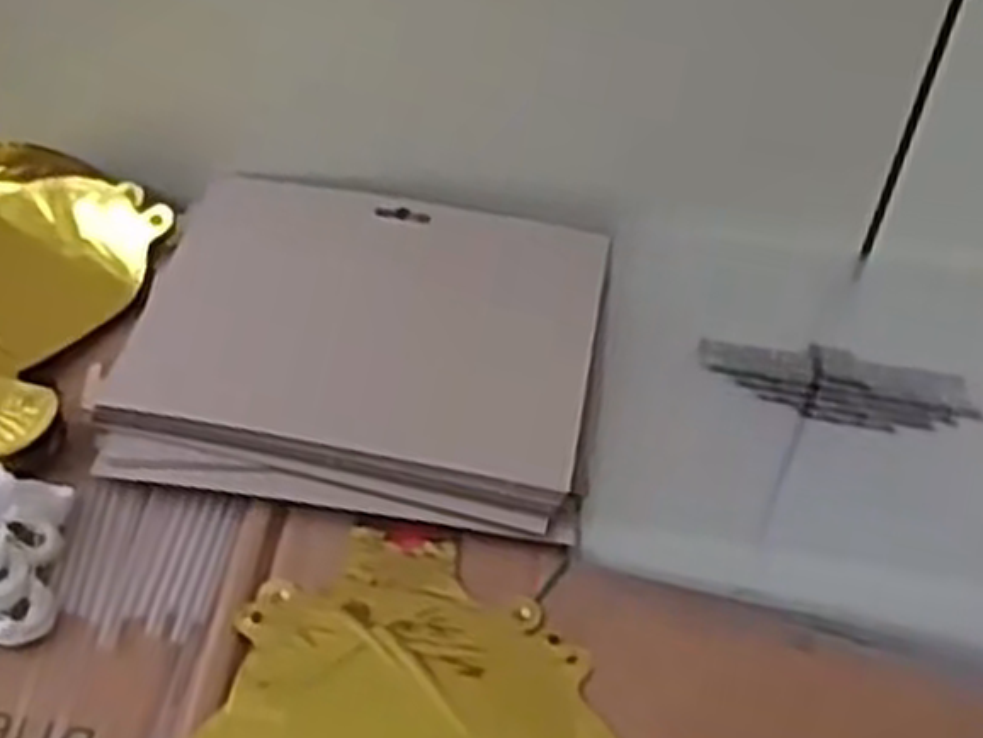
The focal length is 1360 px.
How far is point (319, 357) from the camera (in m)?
0.57
